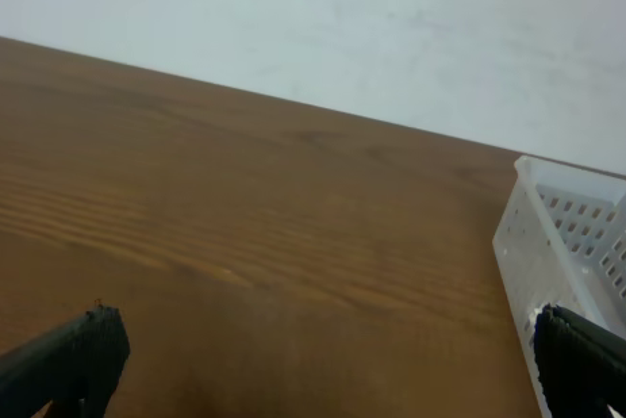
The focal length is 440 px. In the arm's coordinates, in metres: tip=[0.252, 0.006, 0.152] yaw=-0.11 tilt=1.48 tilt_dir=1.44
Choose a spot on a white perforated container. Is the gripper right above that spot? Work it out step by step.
White perforated container: pixel (602, 254)
Spot straight below the gripper: below the image
Error right in the image ≈ 0.297 m
Error up in the image ≈ 0.250 m
Image right, in the arm's axes = (cos(yaw), sin(yaw)) = (cos(-0.11), sin(-0.11)) = (0.994, -0.110)
Image up, in the arm's axes = (-sin(yaw), cos(yaw)) = (0.110, 0.994)
Move = error right × image right + error up × image up = 0.297 × (0.994, -0.110) + 0.250 × (0.110, 0.994) = (0.323, 0.216) m
New position = tip + move = (0.252, 0.006) + (0.323, 0.216) = (0.575, 0.222) m
Distance to move = √(0.323² + 0.216²) = 0.389 m
Lined up (within 0.02 m)? 0.389 ≥ 0.02, so no
